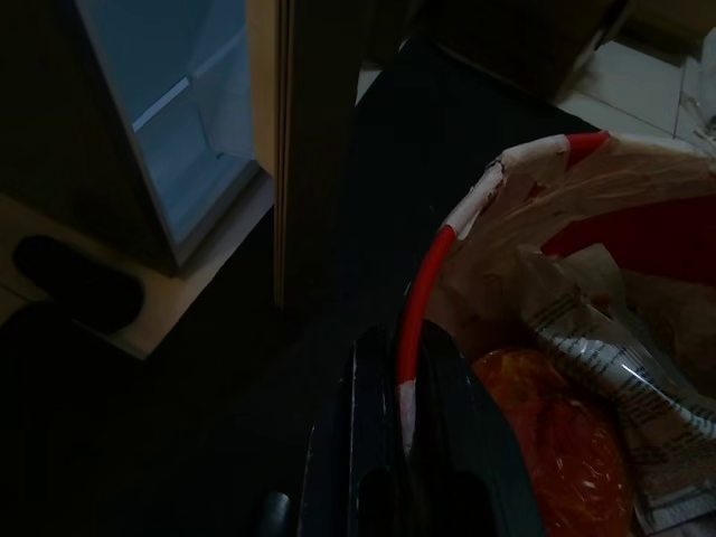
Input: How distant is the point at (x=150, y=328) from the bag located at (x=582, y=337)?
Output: About 69.8 cm.
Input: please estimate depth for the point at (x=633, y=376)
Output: About 13.1 cm.
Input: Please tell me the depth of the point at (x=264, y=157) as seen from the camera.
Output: About 46.6 cm.
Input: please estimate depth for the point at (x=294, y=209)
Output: About 50.3 cm.
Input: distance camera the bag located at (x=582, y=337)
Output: About 13.6 cm.
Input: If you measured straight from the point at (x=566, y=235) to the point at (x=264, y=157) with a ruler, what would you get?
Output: About 37.6 cm.
